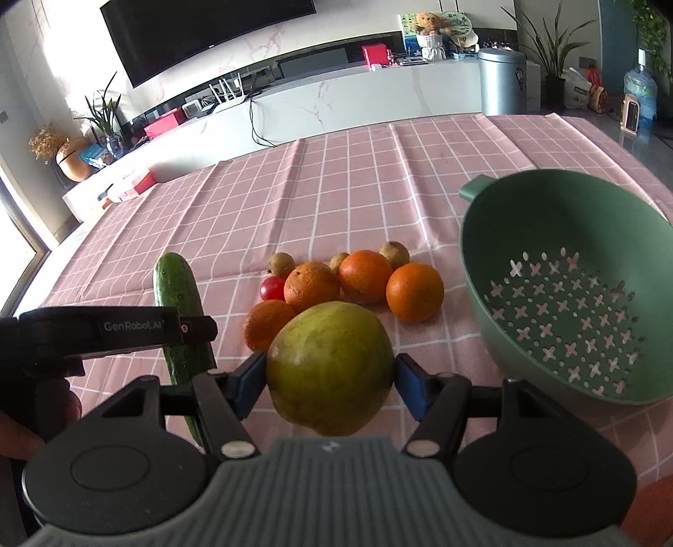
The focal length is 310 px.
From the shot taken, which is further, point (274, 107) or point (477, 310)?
point (274, 107)

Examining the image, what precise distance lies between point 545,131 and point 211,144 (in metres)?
1.730

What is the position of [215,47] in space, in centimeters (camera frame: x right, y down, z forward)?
(-69.4, -141.0, 138.9)

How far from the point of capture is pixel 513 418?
63mm

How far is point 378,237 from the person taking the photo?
31.2 centimetres

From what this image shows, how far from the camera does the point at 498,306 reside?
0.226 m

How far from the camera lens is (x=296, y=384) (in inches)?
4.36

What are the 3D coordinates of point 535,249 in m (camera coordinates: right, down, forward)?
(0.181, -0.031, 0.237)

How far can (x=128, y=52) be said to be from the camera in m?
1.225

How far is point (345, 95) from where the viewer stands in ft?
4.765

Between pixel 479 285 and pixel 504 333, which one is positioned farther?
pixel 479 285

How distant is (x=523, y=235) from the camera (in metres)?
0.231

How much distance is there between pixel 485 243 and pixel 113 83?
2419 mm

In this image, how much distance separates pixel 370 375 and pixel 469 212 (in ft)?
0.443

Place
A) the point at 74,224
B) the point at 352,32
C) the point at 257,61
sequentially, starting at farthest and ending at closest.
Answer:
the point at 74,224 → the point at 257,61 → the point at 352,32

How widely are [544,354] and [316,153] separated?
1.460 feet

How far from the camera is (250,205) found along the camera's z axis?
1.398ft

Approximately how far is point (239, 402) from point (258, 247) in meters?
0.275

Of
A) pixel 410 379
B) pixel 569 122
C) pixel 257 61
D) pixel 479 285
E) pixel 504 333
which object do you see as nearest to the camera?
pixel 410 379

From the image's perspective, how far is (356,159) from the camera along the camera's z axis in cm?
44.7

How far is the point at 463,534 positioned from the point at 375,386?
0.269 ft

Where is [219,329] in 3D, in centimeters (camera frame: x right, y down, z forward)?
(-10.7, 4.3, 28.4)

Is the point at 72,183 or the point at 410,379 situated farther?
the point at 72,183
